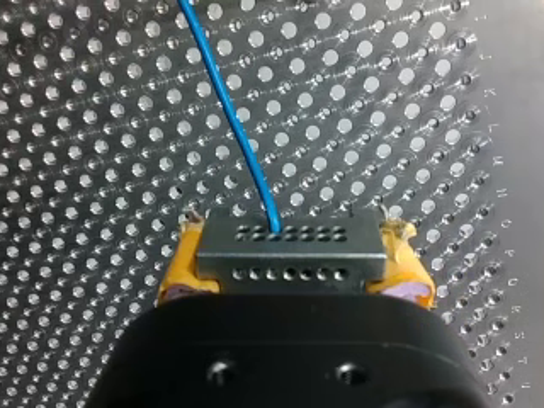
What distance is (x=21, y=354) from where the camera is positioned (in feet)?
1.39

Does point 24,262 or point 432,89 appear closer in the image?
point 432,89

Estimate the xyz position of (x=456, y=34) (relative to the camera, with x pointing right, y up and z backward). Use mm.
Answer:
(102, 93, -279)

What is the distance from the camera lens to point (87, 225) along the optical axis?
36.8cm

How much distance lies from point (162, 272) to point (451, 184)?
20.8 cm

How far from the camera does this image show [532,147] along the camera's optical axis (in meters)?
0.29

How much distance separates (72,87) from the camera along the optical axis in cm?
33.4

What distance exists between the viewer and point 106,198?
358mm

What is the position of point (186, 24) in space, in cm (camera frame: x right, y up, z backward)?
(-5.1, 10.7, -30.7)

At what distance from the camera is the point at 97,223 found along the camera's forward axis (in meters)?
0.37

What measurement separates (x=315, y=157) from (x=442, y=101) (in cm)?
8.2

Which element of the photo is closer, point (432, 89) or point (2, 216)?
point (432, 89)

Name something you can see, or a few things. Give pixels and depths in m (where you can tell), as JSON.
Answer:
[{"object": "table", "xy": [58, 170], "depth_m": 0.357}, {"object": "connector", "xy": [288, 243]}, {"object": "blue cable", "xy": [228, 109]}]

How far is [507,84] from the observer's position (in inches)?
11.11

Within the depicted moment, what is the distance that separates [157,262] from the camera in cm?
36.8

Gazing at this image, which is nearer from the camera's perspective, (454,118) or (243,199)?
(454,118)

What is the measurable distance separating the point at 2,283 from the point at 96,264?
0.08m

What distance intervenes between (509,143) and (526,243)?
0.215ft
